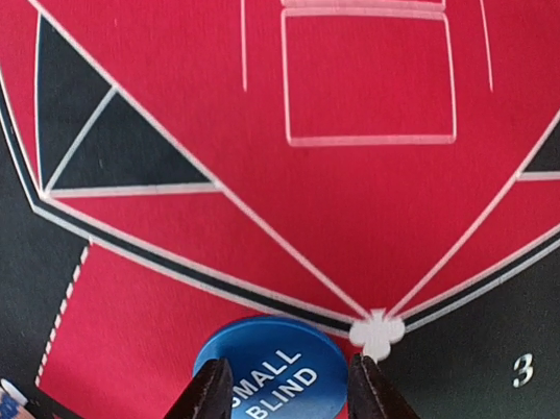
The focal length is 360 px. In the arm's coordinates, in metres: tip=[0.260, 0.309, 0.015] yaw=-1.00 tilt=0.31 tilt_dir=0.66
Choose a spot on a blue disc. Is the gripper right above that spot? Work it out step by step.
Blue disc: at (273, 381)
Going straight down, the gripper lands at: (288, 370)
Offset right in the picture ≈ -0.005 m
Offset up in the picture ≈ -0.004 m
Picture right, in the arm's axes = (cos(yaw), sin(yaw)) = (cos(-1.00), sin(-1.00)) = (0.540, -0.841)
Picture up, in the arm's axes = (-sin(yaw), cos(yaw)) = (0.841, 0.540)
Move = offset right × picture right + offset up × picture up = -0.005 × (0.540, -0.841) + (-0.004) × (0.841, 0.540) = (-0.006, 0.002) m
Target = tip + move = (0.260, 0.309) + (-0.006, 0.002) = (0.254, 0.311) m
Distance to move = √((-0.006)² + 0.002²) = 0.006 m
Lined up (within 0.02 m)? 0.006 < 0.02, so yes
